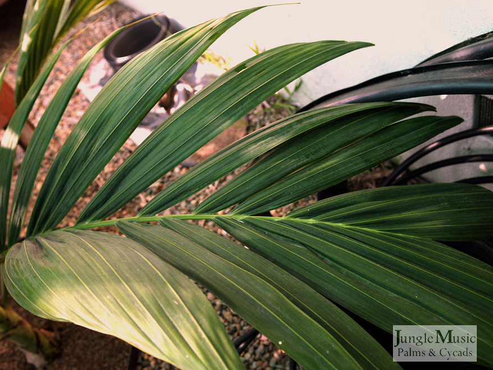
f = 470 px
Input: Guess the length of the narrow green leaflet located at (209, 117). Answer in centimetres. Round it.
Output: 36
